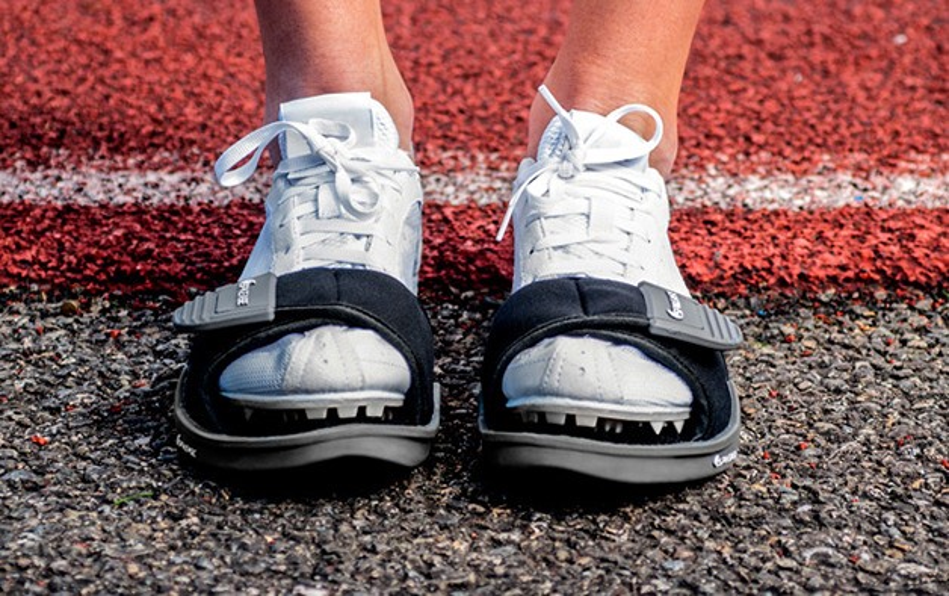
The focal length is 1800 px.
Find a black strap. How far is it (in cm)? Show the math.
Location: (302, 312)
Edge pixels: (179, 327), (426, 321)
Size in pixels = √((426 - 179)² + (327 - 321)²) = 247 px
Real size ≈ 12.0 cm
Depth = focal length · real size / size in pixels = 1800 · 12.0 / 247 = 87.4 cm
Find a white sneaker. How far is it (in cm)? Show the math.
Location: (605, 242)
Edge pixels: (587, 112), (596, 424)
Size in pixels = √((596 - 587)² + (424 - 112)²) = 312 px
Real size ≈ 16.0 cm
Depth = focal length · real size / size in pixels = 1800 · 16.0 / 312 = 92.3 cm
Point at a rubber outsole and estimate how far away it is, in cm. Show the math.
Location: (304, 443)
Edge pixels: (177, 447), (434, 437)
Size in pixels = √((434 - 177)² + (447 - 437)²) = 257 px
Real size ≈ 12.0 cm
Depth = focal length · real size / size in pixels = 1800 · 12.0 / 257 = 84.0 cm
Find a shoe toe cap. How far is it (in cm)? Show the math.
Location: (319, 365)
Edge pixels: (221, 375), (404, 360)
Size in pixels = √((404 - 221)² + (375 - 360)²) = 184 px
Real size ≈ 8.6 cm
Depth = focal length · real size / size in pixels = 1800 · 8.6 / 184 = 84.1 cm
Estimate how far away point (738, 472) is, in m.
0.883
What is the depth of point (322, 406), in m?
0.839
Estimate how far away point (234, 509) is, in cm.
84.3
